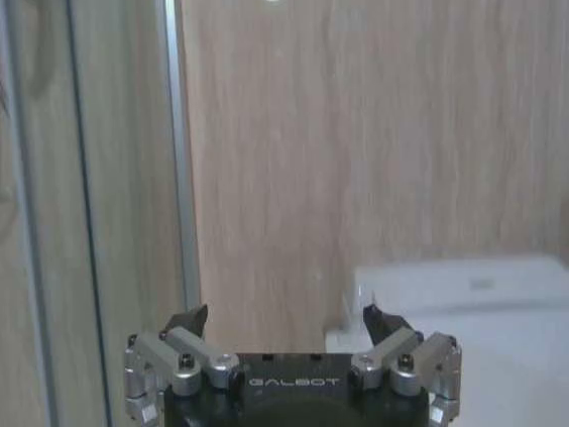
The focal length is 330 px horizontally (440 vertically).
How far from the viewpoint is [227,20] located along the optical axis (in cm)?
84.3

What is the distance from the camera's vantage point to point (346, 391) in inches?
5.01

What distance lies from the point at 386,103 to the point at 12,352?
113.4cm

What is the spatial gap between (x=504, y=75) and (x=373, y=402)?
2.881 feet

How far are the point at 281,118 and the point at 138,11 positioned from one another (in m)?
0.38

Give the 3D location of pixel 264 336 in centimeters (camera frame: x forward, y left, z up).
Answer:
(87.8, 5.5, -24.7)

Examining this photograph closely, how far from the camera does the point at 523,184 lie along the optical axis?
78.9cm

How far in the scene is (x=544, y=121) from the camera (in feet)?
2.58

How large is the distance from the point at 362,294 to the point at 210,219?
414 mm

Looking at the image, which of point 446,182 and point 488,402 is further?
point 446,182

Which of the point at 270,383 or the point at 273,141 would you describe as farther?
the point at 273,141

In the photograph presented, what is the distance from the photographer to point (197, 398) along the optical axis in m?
0.12

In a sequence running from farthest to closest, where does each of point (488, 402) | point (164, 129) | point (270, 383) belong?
point (164, 129)
point (488, 402)
point (270, 383)

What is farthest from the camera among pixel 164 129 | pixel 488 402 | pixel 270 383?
pixel 164 129

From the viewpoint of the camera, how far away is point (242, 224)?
86.4 centimetres

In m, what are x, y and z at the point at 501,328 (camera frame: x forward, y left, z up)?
(0.509, -0.331, -0.132)

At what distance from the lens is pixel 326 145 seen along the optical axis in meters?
0.83

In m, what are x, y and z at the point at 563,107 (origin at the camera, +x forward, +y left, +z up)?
(0.782, -0.648, 0.185)

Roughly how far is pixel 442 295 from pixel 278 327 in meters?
0.43

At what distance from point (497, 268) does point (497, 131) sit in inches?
11.05

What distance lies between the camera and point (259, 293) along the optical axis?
0.87m

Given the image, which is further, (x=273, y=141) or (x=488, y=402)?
(x=273, y=141)

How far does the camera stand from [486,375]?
485 mm
